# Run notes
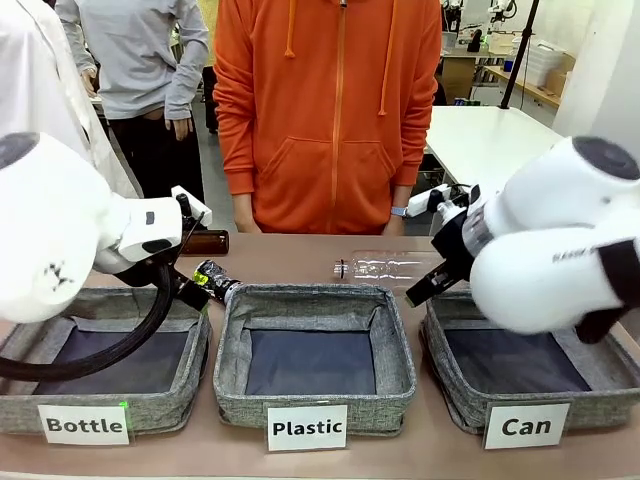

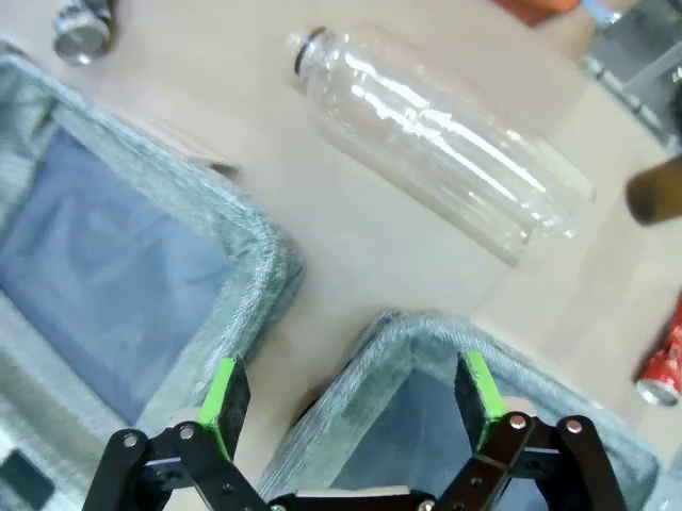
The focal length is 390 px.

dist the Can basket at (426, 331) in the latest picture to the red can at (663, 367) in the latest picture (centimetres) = 25.4
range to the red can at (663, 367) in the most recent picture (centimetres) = 24.5
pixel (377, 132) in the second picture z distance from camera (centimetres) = 28.9
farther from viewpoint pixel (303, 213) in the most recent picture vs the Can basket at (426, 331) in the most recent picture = pixel (303, 213) in the most recent picture
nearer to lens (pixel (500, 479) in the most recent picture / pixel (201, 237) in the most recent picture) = pixel (500, 479) in the most recent picture
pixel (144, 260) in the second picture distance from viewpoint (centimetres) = 26.4
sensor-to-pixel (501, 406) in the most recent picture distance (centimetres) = 10.2
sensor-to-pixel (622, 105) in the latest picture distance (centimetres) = 31.0
